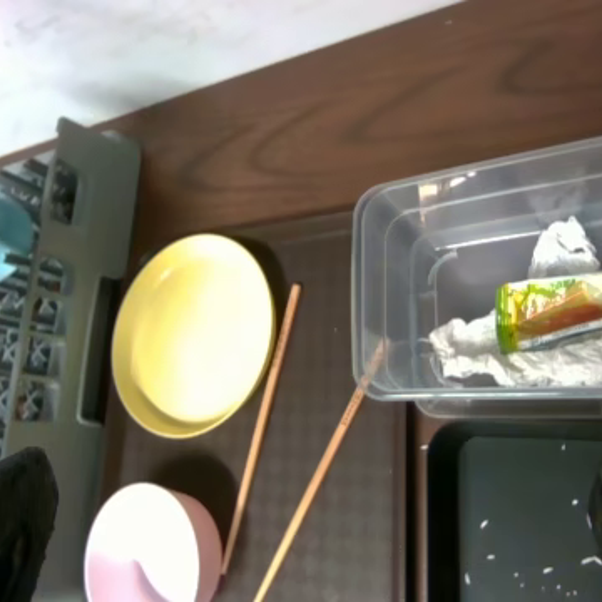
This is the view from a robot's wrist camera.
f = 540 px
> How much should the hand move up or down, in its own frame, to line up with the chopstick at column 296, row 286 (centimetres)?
The gripper's vertical error to the chopstick at column 296, row 286, expressed in its own frame, is 11.5 centimeters down.
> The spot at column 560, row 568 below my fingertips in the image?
Yes.
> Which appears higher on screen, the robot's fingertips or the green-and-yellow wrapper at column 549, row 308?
In the photo, the green-and-yellow wrapper at column 549, row 308 appears higher than the robot's fingertips.
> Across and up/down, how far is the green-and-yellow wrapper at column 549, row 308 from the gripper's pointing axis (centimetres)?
Move 14.3 centimeters to the right and 7.4 centimeters down.
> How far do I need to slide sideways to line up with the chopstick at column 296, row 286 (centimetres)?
Probably 2.0 centimeters to the left.
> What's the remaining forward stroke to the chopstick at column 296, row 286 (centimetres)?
It's 36.1 centimeters.
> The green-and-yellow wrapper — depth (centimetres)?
33.7 centimeters.
